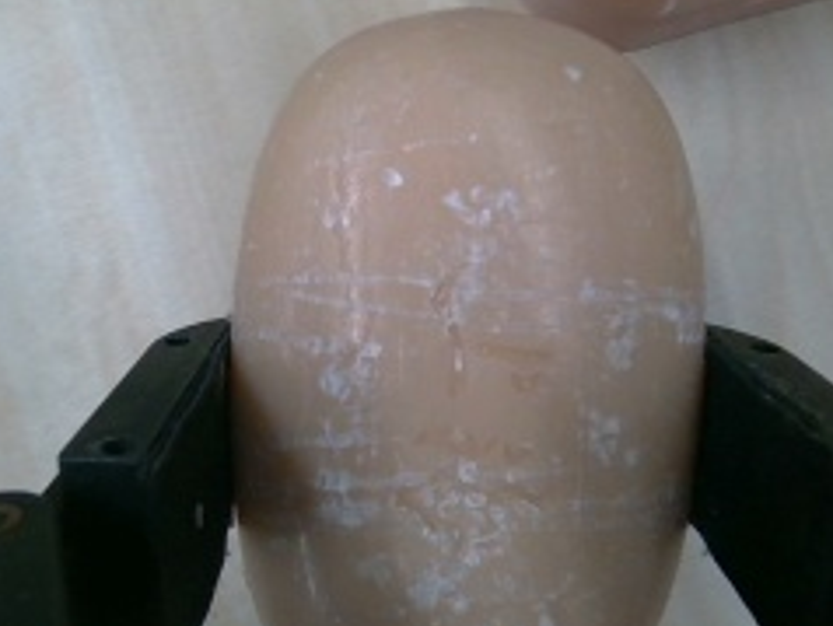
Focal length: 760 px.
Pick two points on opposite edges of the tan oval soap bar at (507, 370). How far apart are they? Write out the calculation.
Actual size ~ 5.1 cm
Endpoints: (232, 370), (698, 370)
Size in the image = 698 - 232 = 466 px
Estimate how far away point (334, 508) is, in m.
0.078
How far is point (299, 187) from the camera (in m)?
0.078
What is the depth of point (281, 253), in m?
0.079
